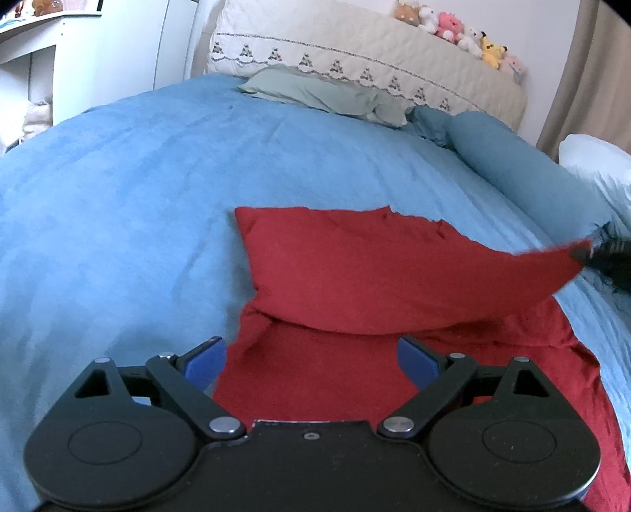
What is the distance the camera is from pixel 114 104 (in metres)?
0.50

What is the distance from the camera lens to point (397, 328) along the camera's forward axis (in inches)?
8.19

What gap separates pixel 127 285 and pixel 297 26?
4.789 ft

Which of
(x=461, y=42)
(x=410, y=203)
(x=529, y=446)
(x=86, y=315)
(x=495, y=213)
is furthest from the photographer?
(x=461, y=42)

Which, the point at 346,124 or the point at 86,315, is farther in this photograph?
the point at 346,124

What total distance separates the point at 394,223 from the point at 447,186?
0.34m

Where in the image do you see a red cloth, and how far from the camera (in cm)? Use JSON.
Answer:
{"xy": [355, 276], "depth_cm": 24.2}

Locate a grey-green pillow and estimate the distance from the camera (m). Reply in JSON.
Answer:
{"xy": [316, 93], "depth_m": 0.935}

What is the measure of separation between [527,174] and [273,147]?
67.8 cm

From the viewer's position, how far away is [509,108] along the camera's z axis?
1.22 metres

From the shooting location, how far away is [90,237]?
0.676ft

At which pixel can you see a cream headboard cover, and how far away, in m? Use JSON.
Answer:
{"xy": [374, 58], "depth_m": 1.124}

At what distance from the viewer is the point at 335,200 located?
14.54 inches

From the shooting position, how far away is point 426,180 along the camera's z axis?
1.874ft

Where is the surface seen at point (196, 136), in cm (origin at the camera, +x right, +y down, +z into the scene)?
(-20.4, -24.0, 44.7)

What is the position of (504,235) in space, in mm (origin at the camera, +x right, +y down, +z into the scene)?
(365, -70, 468)

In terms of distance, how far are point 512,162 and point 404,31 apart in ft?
3.21

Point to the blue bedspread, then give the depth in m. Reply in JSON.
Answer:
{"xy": [118, 196], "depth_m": 0.261}

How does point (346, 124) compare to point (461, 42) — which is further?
point (461, 42)

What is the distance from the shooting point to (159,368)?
0.08 meters

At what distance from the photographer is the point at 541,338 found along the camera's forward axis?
24.8 centimetres
